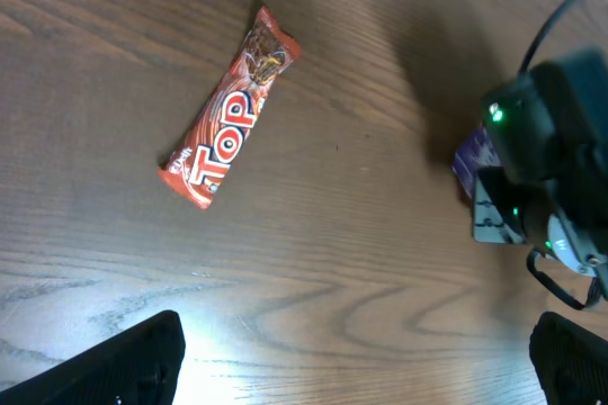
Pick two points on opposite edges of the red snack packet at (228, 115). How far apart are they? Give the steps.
True span ≈ 16.9 cm
Endpoints: (181, 192), (282, 31)
Span in the image = √((282 - 181)² + (192 - 31)²) = 190 px
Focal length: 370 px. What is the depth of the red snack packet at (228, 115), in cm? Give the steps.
Distance from the camera = focal length · true span / span in the image = 370 · 16.9 / 190 = 32.9 cm
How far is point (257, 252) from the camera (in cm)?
35.0
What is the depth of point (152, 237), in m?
0.309
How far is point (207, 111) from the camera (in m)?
0.313
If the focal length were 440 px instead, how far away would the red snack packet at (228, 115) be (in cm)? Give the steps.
Distance from the camera = focal length · true span / span in the image = 440 · 16.9 / 190 = 39.1 cm
